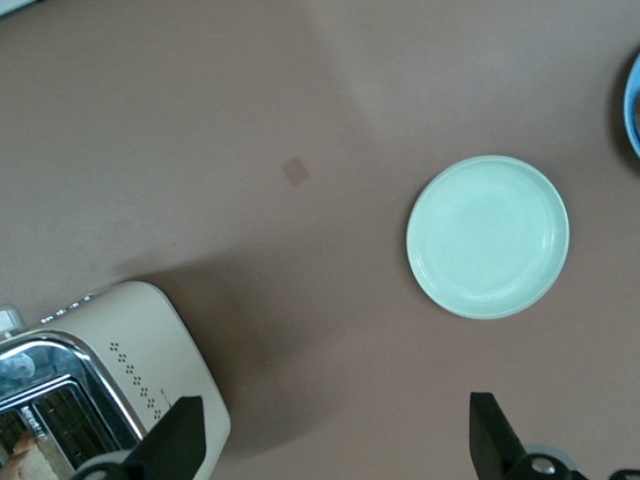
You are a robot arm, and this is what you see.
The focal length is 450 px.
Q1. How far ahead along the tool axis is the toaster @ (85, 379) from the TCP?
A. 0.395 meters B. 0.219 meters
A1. B

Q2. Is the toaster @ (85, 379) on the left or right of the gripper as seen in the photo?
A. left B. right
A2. A

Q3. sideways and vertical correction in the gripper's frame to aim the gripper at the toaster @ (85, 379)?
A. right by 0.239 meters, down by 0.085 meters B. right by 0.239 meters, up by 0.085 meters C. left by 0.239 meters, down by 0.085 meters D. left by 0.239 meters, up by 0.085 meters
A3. C

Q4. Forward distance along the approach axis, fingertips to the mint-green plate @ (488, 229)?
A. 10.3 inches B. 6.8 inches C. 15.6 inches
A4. C

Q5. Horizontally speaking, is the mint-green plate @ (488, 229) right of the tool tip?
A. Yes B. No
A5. A

